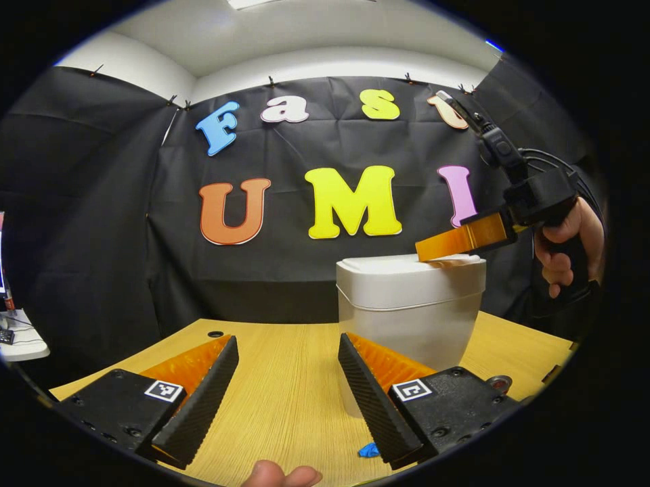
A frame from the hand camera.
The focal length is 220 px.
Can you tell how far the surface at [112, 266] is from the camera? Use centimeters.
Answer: 51.2 cm
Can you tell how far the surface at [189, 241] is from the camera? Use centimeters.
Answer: 73.7 cm
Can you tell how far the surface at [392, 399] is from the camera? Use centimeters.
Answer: 6.6 cm
